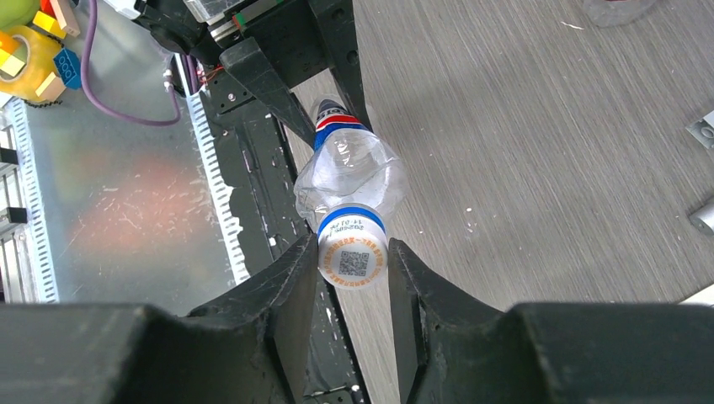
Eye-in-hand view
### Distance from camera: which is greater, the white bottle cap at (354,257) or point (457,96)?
point (457,96)

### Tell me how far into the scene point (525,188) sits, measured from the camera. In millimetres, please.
~411 millimetres

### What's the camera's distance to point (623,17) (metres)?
~0.391 metres

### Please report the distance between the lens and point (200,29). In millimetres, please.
~461 millimetres

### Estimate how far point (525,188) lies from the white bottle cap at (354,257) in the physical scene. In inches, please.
~13.0 inches

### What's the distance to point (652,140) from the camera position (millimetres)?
~379 millimetres

